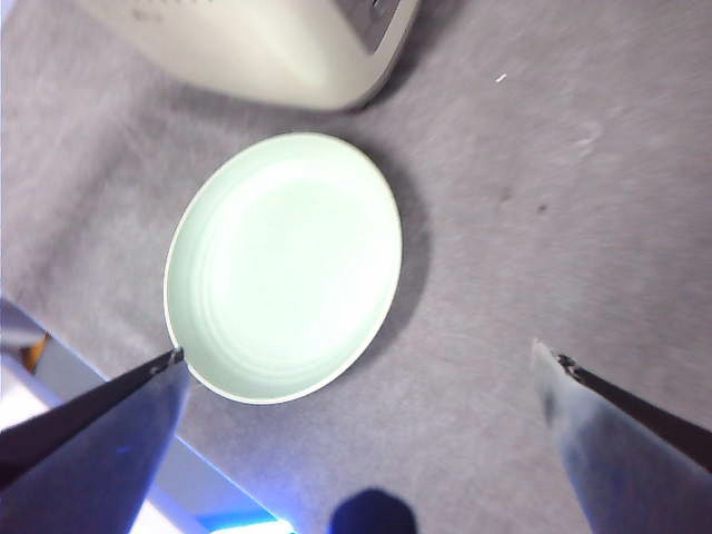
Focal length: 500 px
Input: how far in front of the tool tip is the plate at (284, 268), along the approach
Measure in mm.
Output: The remaining forward travel before the fingers are even with the plate at (284, 268) is 237 mm.
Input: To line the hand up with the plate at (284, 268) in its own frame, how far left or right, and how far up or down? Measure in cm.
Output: The sideways and vertical offset from the gripper's axis to the plate at (284, 268) is 6.0 cm left and 6.7 cm down.
